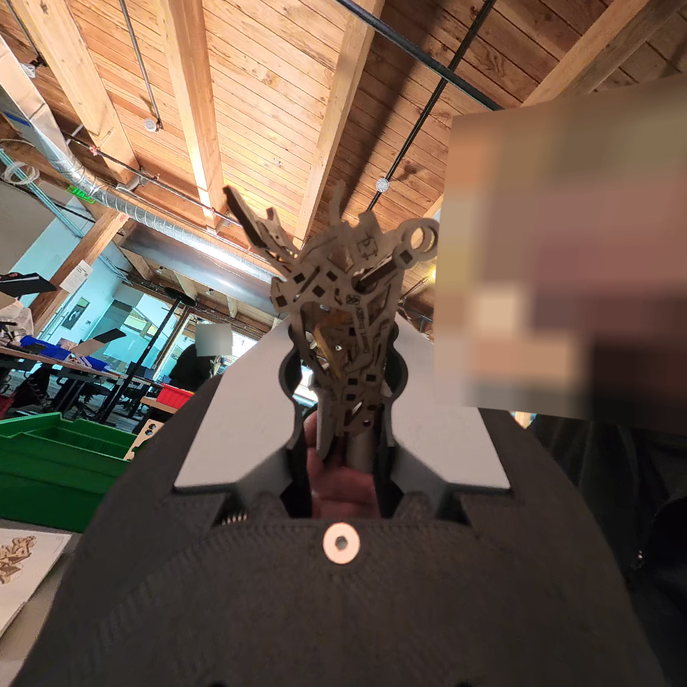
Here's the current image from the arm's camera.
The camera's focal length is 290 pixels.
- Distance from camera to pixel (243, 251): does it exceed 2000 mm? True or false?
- true
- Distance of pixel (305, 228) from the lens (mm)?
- 3521 mm, roughly.
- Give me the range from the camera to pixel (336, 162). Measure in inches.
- About 116.5 in.
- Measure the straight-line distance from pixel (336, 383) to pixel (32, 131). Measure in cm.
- 465.6 cm
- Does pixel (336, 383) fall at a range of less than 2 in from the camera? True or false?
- false
